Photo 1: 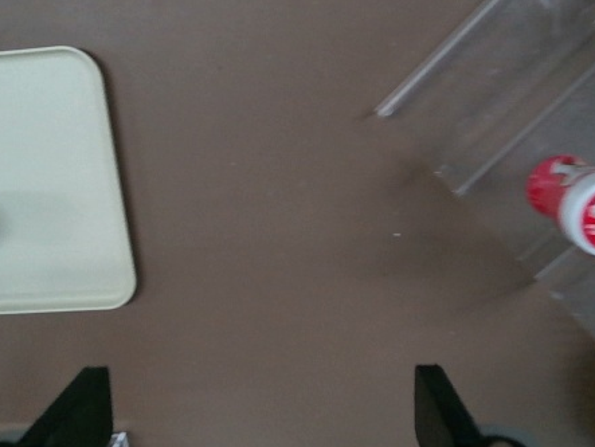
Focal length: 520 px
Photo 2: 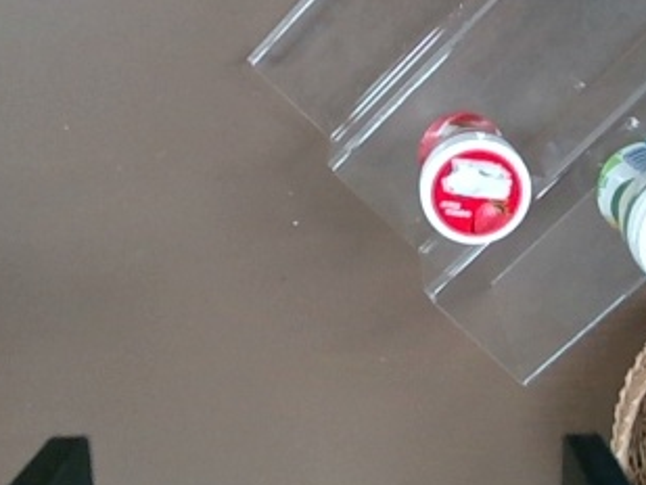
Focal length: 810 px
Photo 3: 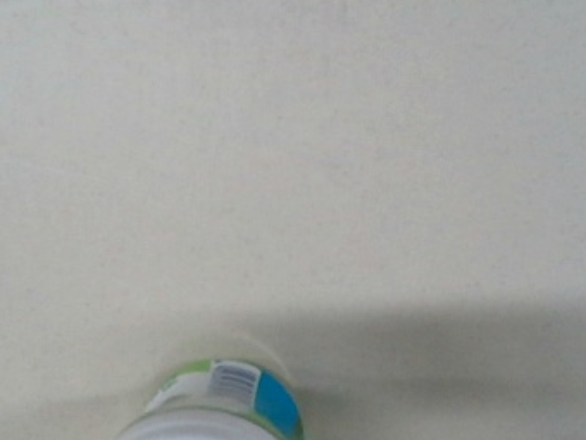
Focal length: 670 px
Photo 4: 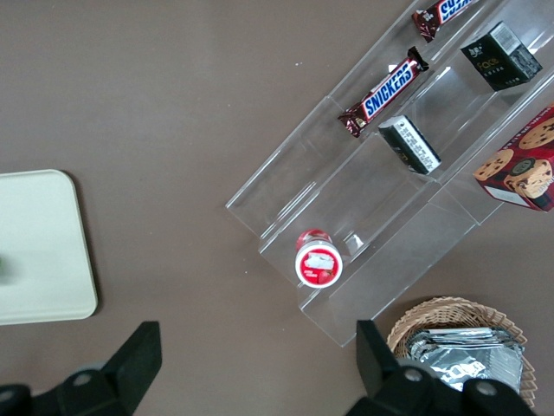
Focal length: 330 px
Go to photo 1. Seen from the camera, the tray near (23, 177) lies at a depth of 517 mm.
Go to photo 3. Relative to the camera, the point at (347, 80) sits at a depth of 212 mm.
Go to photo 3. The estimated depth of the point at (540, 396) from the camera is 213 mm.
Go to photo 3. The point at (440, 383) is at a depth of 212 mm.
